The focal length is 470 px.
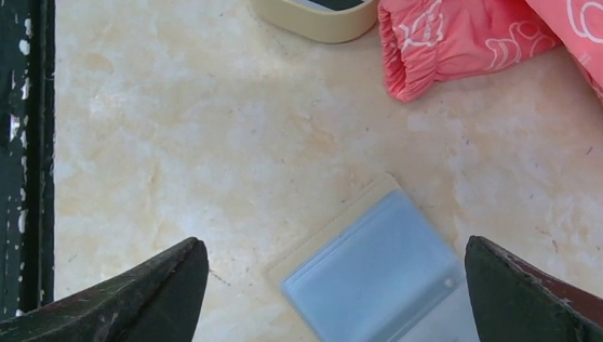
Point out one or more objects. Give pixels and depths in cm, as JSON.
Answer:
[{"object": "card holder", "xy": [398, 301], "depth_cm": 27.8}]

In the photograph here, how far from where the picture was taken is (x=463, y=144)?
311mm

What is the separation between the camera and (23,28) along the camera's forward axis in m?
0.355

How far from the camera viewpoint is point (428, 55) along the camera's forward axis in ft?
0.910

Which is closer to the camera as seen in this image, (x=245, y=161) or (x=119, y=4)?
(x=245, y=161)

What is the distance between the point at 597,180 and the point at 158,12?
13.09 inches

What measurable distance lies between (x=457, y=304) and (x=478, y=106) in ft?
0.450

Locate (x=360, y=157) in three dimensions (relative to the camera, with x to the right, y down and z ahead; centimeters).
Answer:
(4.0, -0.9, 31.4)

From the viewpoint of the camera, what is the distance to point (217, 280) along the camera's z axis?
29.8 cm

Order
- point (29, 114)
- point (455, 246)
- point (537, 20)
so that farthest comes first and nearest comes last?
point (29, 114) > point (537, 20) > point (455, 246)

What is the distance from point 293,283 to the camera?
11.11 inches

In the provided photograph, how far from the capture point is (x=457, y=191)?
30.3 cm

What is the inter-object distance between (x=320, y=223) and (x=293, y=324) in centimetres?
6.5

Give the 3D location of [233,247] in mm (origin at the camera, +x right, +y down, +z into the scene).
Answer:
(-42, 49, 303)

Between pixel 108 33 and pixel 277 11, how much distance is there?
0.410 feet

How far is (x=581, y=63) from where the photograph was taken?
0.268m

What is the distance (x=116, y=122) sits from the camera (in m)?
0.332

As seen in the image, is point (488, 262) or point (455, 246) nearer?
point (488, 262)
